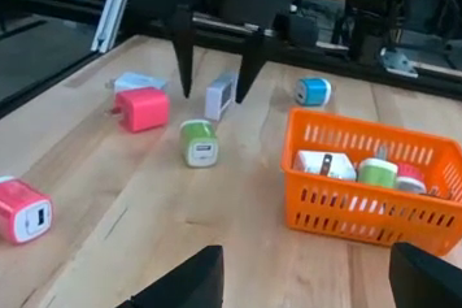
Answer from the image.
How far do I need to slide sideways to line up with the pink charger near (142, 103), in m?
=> left by 0.14 m
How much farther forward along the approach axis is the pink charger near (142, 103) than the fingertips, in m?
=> 0.30 m
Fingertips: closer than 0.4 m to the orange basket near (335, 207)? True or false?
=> true
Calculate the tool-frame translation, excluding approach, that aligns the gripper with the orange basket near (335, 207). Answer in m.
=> right by 0.03 m, down by 0.06 m
